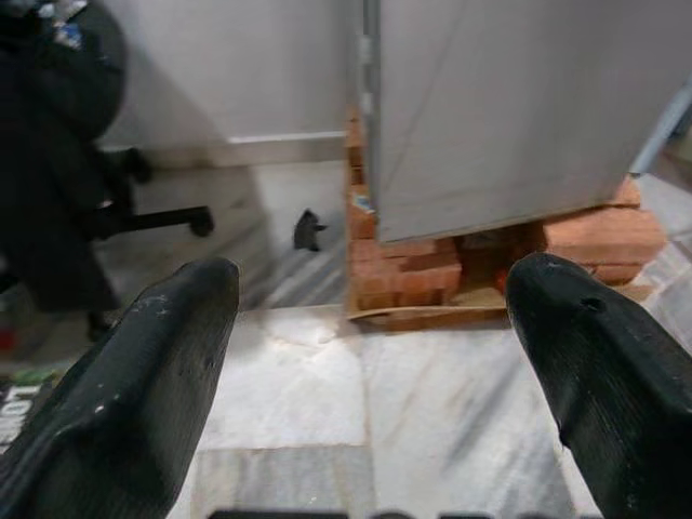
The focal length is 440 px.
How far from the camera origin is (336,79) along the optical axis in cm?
105.3

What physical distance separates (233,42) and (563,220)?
0.782 metres

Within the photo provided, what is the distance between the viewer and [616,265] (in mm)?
819

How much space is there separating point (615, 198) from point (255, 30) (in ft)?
2.649

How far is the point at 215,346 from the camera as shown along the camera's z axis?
8.6 centimetres

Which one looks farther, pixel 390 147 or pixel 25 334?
pixel 25 334

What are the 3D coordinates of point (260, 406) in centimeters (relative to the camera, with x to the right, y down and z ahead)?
(-16.6, 27.5, 82.6)

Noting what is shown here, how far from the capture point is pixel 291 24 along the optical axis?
0.945m

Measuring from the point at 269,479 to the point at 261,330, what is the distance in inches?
11.27

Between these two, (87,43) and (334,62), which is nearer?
(87,43)

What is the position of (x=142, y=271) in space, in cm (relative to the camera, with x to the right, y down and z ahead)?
(-47.5, 3.0, 101.7)

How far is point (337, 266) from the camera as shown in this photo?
1.005 m

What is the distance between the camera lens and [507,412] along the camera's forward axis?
797mm

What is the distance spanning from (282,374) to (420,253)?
355 mm

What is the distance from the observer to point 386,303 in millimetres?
897

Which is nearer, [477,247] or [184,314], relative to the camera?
[184,314]

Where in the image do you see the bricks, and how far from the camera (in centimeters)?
(401, 270), 84.3 centimeters

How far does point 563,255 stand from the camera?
2.627 ft
